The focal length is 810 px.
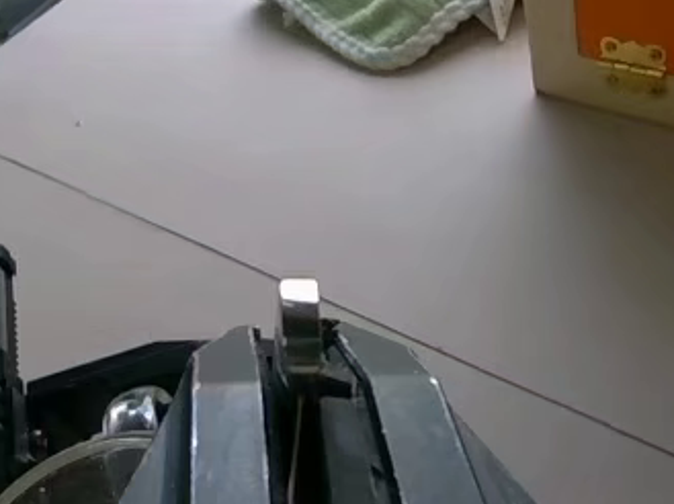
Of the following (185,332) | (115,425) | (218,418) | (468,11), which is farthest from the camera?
(468,11)

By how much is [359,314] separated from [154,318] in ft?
0.30

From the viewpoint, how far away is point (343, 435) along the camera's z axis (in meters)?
0.07

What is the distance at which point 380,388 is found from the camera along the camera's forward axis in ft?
0.26

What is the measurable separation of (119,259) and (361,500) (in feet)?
1.11

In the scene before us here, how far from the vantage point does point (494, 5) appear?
0.43 metres

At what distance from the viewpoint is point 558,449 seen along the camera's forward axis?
0.26 metres

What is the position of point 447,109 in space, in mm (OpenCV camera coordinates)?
(52, -67, 411)

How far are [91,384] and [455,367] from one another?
145mm

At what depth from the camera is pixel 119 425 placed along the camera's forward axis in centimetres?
15.5

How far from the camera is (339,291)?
0.33m

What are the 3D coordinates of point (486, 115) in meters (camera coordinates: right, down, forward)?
(0.068, -0.062, 0.398)

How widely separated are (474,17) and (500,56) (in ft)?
0.15

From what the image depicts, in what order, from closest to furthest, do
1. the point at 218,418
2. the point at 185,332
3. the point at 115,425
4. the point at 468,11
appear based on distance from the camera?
the point at 218,418, the point at 115,425, the point at 185,332, the point at 468,11

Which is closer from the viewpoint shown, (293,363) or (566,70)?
(293,363)

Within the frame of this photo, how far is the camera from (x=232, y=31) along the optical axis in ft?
1.76

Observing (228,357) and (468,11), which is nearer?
(228,357)

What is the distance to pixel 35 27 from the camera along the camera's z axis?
2.338 ft

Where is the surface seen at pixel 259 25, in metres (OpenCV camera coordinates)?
(-0.051, -0.144, 0.532)

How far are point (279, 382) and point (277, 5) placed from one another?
46.4 centimetres

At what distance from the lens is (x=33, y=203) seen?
0.45 meters

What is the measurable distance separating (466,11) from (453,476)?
1.315 ft

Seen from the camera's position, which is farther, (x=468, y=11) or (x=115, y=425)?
(x=468, y=11)
